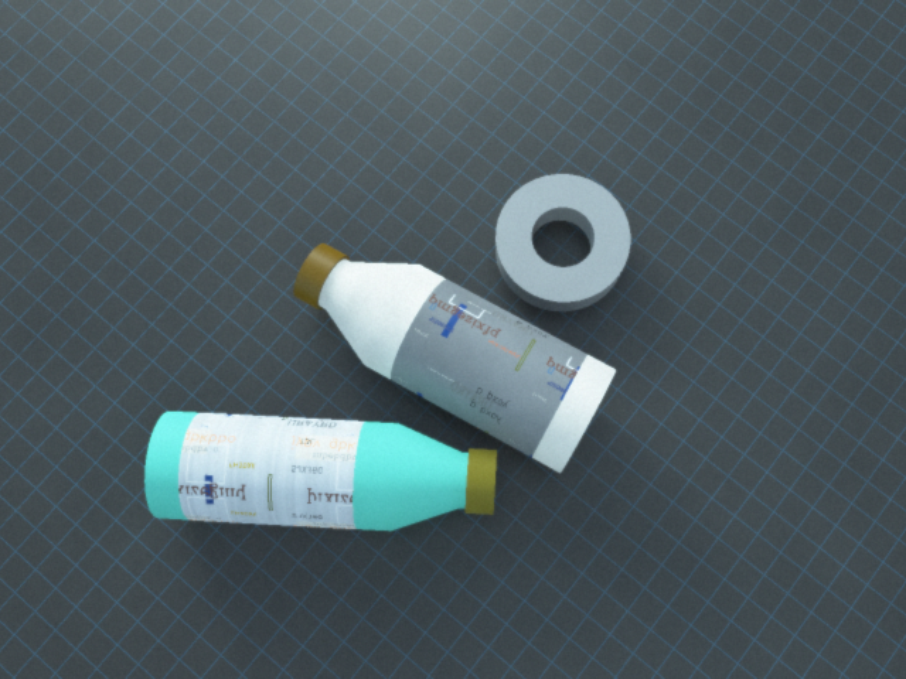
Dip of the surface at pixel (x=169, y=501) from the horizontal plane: 46 degrees
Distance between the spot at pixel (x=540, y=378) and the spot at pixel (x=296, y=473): 4.5 inches
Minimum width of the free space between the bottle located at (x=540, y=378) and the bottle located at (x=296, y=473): 0.2 inches
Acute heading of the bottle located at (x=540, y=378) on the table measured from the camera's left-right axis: 30 degrees
